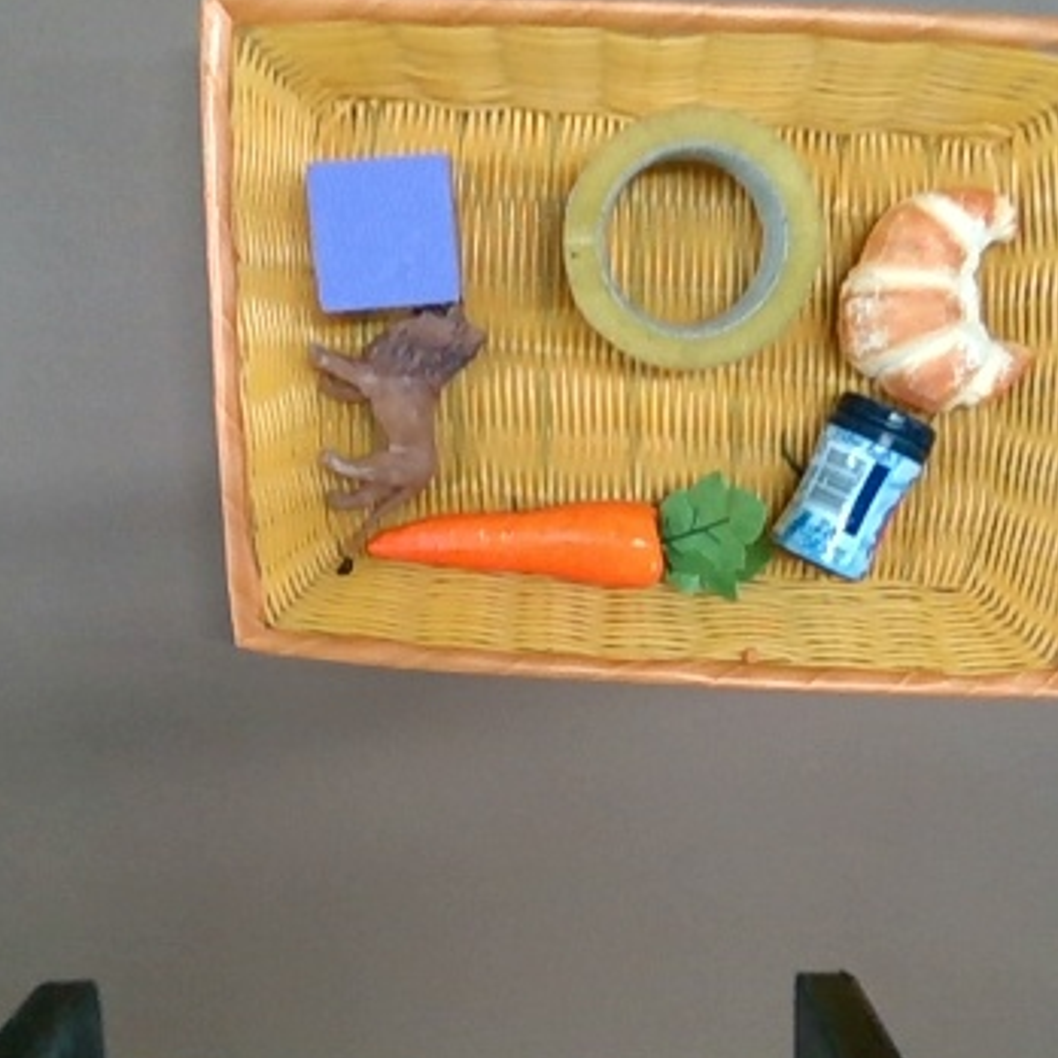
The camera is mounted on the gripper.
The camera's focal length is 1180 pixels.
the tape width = 109 mm
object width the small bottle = 42 mm
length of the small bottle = 78 mm
